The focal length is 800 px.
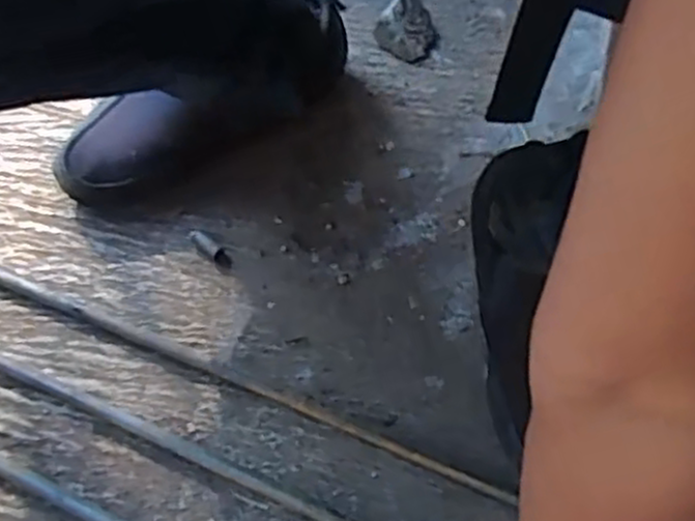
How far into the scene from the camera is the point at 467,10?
80.0 centimetres

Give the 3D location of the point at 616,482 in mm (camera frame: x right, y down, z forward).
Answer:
(94, 77, 273)

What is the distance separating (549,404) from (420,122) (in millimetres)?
464

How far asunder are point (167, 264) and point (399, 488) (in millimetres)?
253

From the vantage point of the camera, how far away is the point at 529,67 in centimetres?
38.5

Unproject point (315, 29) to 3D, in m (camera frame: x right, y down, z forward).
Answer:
(-0.024, -0.179, 0.640)

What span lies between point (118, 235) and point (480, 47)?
37.9 cm

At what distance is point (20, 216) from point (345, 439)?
0.33m

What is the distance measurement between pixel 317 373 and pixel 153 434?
120 mm

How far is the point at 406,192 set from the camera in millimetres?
672

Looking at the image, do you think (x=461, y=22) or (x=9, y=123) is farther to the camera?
(x=461, y=22)

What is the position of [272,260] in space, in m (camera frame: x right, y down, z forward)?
(-0.058, 0.000, 0.633)

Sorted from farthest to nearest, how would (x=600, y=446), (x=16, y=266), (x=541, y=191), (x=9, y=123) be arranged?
1. (x=9, y=123)
2. (x=16, y=266)
3. (x=541, y=191)
4. (x=600, y=446)

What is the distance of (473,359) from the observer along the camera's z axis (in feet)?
1.91

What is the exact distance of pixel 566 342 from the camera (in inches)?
10.44

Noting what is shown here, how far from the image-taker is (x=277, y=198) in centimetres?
66.6

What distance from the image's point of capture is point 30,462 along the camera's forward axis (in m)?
0.54

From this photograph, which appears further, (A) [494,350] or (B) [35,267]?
(B) [35,267]

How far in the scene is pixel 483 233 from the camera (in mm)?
567

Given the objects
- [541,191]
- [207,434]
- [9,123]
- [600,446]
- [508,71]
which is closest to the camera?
[600,446]

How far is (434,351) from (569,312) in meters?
0.33

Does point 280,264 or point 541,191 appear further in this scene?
point 280,264

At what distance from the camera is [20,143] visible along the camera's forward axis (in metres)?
0.70
